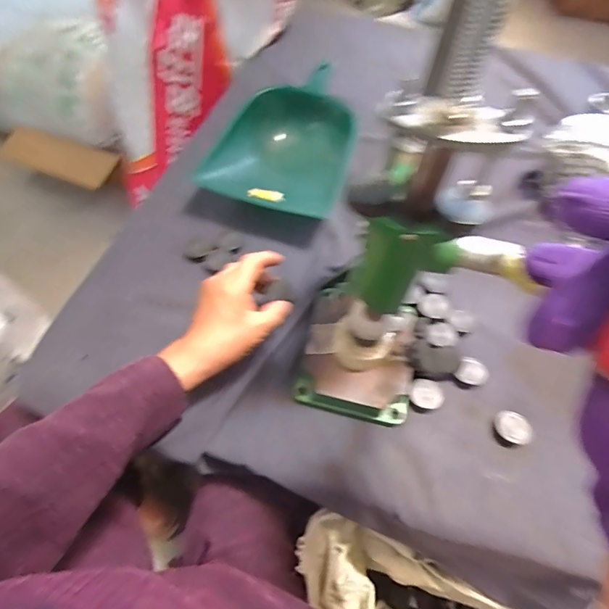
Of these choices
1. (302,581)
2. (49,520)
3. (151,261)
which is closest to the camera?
(49,520)

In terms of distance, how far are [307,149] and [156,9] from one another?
0.425m

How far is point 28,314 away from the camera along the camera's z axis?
62.4cm

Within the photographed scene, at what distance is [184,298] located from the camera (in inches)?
19.95

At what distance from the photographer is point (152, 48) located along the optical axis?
75.6cm

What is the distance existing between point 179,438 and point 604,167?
0.637m

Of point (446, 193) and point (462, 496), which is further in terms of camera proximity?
point (462, 496)

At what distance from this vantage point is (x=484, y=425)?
1.362 feet

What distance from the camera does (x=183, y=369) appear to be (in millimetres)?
366

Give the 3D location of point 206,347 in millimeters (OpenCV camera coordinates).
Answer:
(-91, 40, 374)

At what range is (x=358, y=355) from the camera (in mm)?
408

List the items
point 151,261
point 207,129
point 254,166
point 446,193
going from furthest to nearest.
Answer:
point 207,129 > point 254,166 > point 151,261 > point 446,193

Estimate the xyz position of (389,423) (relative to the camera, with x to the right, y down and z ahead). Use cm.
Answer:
(8.7, 12.2, 41.2)

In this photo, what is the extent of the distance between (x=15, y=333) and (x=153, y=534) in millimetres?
399

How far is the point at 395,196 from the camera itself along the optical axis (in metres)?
0.271

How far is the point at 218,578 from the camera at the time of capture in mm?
356

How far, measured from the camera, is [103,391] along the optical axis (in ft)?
1.155

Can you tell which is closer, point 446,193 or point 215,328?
point 446,193

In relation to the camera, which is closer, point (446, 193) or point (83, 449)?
point (446, 193)

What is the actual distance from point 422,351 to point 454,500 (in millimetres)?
143

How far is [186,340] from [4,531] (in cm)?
19.1

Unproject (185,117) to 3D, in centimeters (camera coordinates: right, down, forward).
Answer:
(-25.2, -39.4, 85.4)

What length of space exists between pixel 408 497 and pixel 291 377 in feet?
0.528
